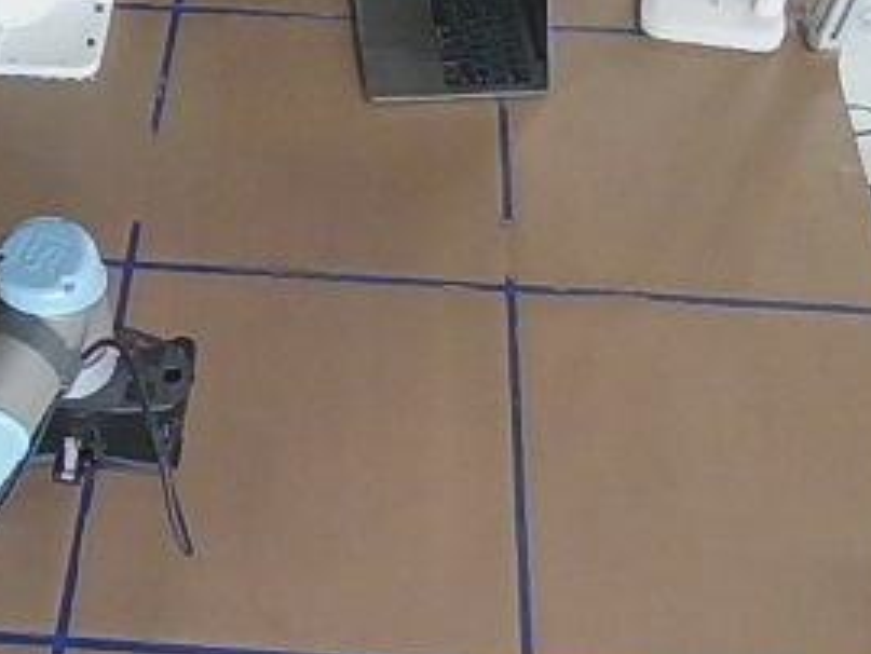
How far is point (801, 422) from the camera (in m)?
1.147
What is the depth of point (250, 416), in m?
1.147
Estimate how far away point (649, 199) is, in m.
1.307
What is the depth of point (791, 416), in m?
1.151
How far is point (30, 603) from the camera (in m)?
1.041
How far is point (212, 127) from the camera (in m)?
1.364
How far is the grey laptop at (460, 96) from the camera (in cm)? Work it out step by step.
Real size ≈ 20.5 cm
Edge pixels: (373, 101), (548, 92)
Size in the image = √((548 − 373)² + (101 − 92)²) = 175 px
Focal length ≈ 1200 px
Distance from the camera = focal length × real size ÷ size in the image = 1200 × 20.5 ÷ 175 = 140.6 cm
